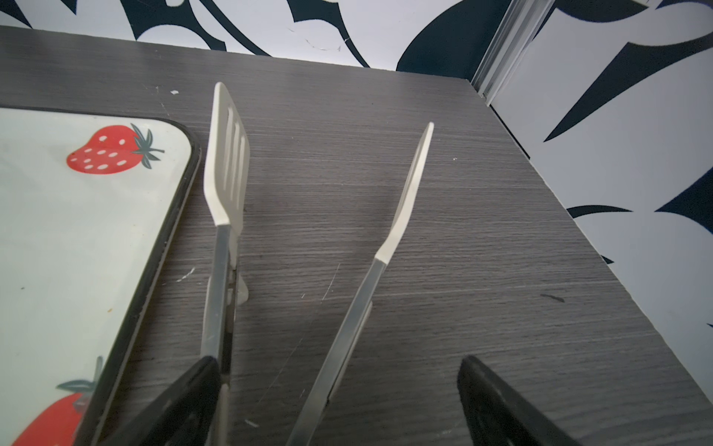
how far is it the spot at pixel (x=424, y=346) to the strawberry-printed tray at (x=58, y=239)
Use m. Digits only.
0.236
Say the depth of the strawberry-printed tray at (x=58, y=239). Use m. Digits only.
0.156
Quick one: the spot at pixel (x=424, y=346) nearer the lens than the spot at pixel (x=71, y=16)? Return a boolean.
True
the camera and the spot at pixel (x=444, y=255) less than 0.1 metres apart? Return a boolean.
False
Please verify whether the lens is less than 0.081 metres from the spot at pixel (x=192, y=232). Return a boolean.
False
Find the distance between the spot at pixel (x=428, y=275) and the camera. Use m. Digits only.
0.182
